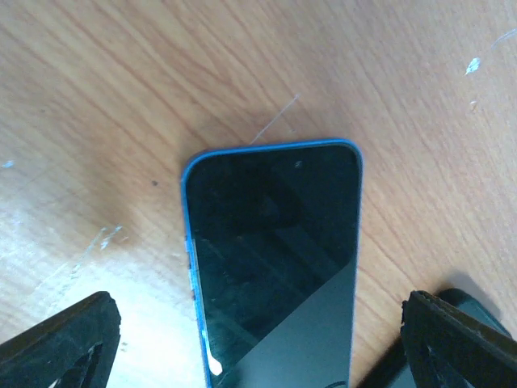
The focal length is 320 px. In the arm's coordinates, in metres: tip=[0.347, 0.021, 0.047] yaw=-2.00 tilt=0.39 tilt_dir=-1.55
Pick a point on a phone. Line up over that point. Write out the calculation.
Phone: pixel (271, 210)
Where the gripper would land: (232, 265)
Gap right in the picture ≈ 0.016 m
Gap up in the picture ≈ 0.021 m
Picture right, in the arm's axes = (cos(yaw), sin(yaw)) = (cos(-2.00), sin(-2.00)) = (-0.416, -0.909)
Picture up, in the arm's axes = (-sin(yaw), cos(yaw)) = (0.909, -0.416)
Move = gap right * picture right + gap up * picture up = 0.016 * (-0.416, -0.909) + 0.021 * (0.909, -0.416) = (0.012, -0.023) m
Goal = tip + move = (0.347, 0.021) + (0.012, -0.023) = (0.359, -0.002) m
Length of the move = sqrt(0.012^2 + (-0.023)^2) = 0.026 m
Lined up to begin with (within 0.02 m)? 0.026 >= 0.02, so no
